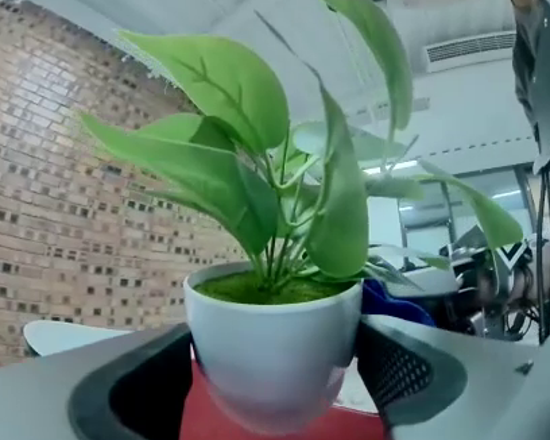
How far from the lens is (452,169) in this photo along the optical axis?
11.331 ft

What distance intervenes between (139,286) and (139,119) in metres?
1.238

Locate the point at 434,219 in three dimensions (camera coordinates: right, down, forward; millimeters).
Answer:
(3387, -9, 3677)

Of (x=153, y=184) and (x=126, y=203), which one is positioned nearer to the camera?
(x=126, y=203)

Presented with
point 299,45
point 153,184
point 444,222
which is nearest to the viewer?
point 153,184

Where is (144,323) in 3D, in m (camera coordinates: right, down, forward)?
(-0.903, 0.718, 1.193)

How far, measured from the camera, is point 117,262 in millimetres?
1115

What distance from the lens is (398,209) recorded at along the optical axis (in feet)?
13.245

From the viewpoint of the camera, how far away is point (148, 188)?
1356mm

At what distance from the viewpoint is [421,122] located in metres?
2.382

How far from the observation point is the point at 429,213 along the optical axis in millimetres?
3757

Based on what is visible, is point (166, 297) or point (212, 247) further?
point (212, 247)

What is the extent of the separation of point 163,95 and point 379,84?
7.773 feet

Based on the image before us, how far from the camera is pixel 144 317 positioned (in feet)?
3.932

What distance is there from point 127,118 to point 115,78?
352 mm

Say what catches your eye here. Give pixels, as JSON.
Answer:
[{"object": "flower pot", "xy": [272, 343]}]

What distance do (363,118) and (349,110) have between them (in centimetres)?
27.5

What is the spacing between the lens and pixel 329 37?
1.552 meters
